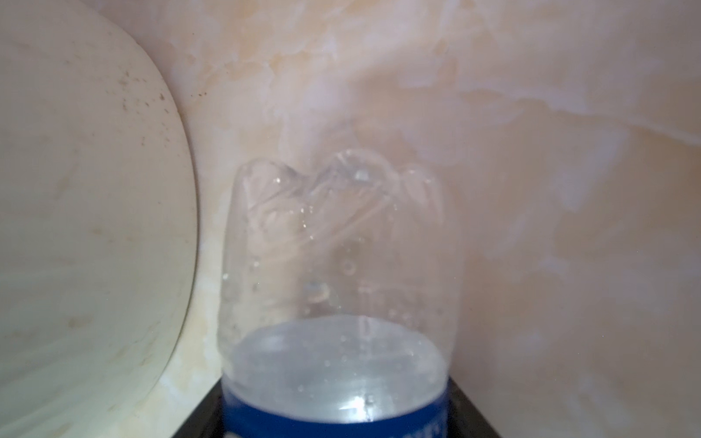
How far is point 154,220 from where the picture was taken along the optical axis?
10.7 centimetres

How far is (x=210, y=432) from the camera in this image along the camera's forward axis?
69 millimetres

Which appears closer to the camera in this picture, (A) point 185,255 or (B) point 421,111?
(B) point 421,111

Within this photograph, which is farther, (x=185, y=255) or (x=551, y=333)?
(x=185, y=255)

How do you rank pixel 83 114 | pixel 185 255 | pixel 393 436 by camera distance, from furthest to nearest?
pixel 185 255
pixel 83 114
pixel 393 436

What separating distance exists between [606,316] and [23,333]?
0.517 feet

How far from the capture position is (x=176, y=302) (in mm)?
123

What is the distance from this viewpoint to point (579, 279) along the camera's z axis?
89 mm

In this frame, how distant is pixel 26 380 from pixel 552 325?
148 mm

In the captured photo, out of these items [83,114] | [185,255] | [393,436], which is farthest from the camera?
[185,255]

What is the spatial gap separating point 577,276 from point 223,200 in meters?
0.127

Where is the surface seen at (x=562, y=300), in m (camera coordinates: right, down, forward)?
(0.062, 0.022, 0.090)

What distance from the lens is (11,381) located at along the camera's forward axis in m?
0.071

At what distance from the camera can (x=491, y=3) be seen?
94 millimetres

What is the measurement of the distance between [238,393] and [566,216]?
0.100 meters

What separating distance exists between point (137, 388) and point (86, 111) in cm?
10.5

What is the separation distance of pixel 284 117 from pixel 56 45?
0.076 meters

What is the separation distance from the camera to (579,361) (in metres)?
0.089

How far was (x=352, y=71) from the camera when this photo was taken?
0.107 metres

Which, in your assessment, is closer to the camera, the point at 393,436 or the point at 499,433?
the point at 393,436

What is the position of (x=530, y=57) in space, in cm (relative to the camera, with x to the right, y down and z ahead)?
(5.4, -4.6, 9.1)

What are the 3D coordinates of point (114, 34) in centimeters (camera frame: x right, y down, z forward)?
(-10.4, -7.6, 12.1)

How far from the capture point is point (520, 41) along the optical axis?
0.300 feet
